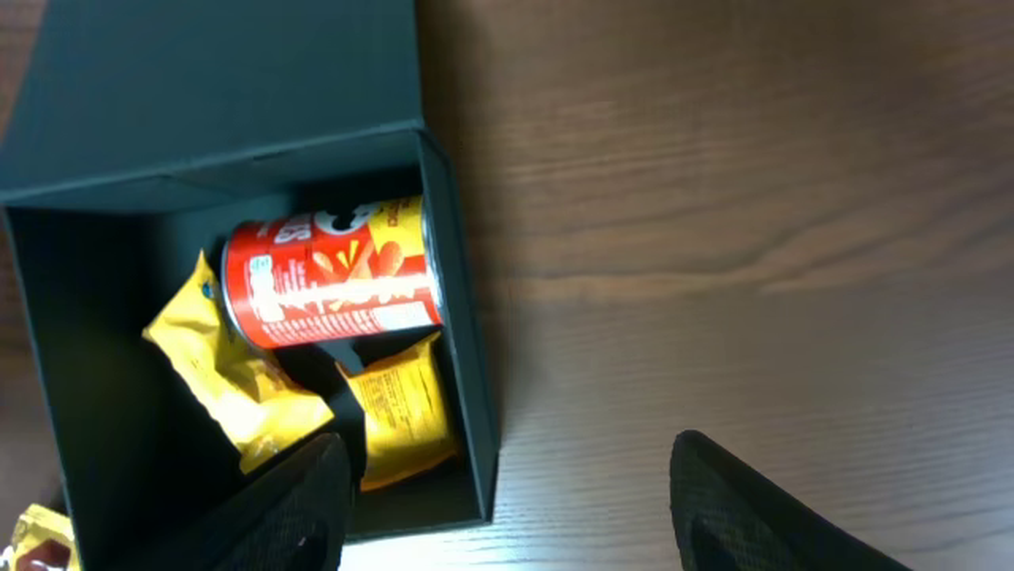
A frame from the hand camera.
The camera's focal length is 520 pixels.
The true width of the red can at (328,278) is 6.2 centimeters.
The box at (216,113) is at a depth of 23.9 centimeters.
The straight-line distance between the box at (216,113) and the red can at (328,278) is 9.4 centimeters.
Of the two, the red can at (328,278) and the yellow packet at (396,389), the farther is the yellow packet.
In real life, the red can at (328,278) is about 9.8 centimeters long.
